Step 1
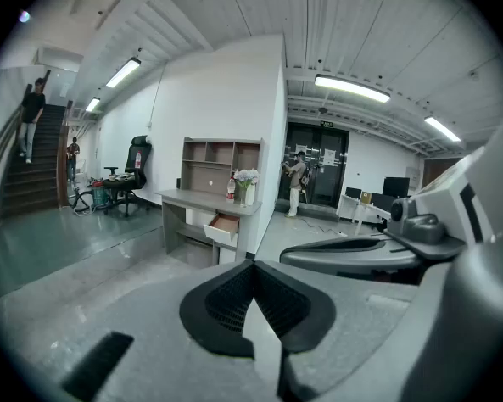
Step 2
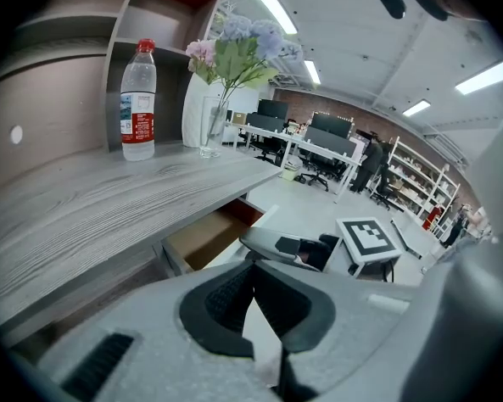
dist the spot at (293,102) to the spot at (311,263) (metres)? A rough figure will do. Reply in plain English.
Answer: 5.6 metres or so.
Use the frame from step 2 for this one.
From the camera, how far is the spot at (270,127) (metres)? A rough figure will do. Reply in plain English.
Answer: 2.1 metres from the camera.
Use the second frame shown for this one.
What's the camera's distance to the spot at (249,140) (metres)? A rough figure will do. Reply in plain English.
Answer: About 2.9 metres.
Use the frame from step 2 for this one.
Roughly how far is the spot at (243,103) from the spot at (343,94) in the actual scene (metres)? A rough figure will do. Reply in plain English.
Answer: roughly 3.4 metres
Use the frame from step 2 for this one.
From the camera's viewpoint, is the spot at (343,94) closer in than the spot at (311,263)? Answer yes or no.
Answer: no
